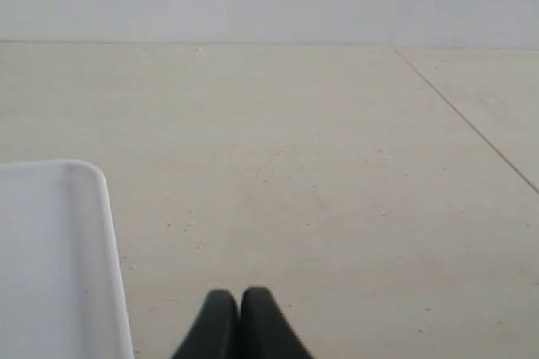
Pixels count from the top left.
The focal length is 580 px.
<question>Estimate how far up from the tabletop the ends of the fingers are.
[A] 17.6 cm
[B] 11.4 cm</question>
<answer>A</answer>
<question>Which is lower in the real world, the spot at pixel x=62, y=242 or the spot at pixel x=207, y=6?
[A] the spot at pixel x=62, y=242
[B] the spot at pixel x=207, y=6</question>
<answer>A</answer>
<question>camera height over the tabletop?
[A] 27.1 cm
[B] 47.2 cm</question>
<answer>A</answer>
